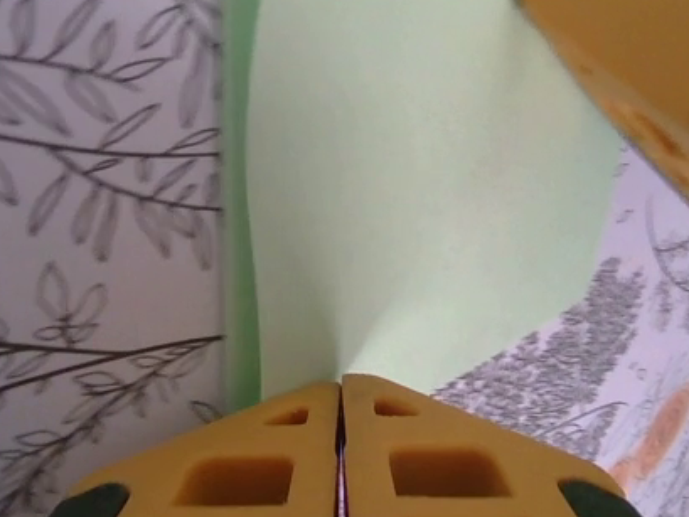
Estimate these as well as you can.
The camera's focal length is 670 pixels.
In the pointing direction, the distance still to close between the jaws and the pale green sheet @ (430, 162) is 0.8in.
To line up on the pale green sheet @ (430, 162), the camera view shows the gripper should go up.
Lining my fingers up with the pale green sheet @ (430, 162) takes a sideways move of 0.5in right.
